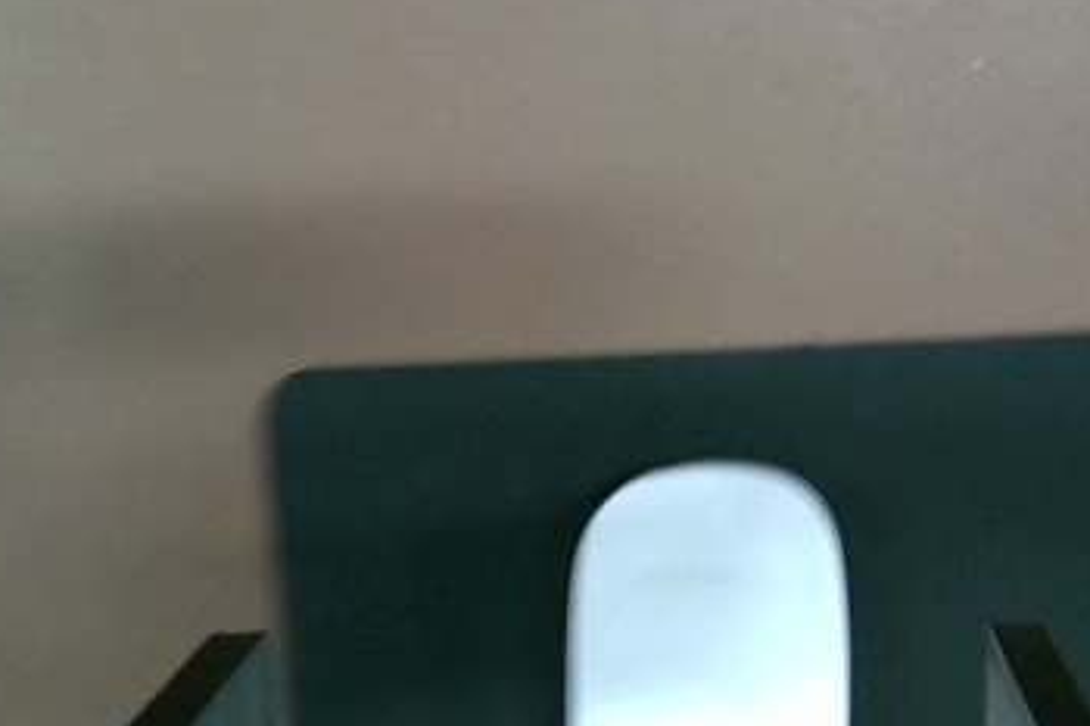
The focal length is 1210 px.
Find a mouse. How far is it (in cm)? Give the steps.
Location: (708, 609)
Edges: (568, 694), (848, 694)
Apparent span = 848 − 568 = 280 px
Actual span ≈ 6.1 cm
Distance = focal length × actual span ÷ apparent span = 1210 × 6.1 ÷ 280 = 26.4 cm
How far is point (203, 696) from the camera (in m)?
0.132
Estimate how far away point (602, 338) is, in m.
0.263
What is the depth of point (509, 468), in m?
0.264
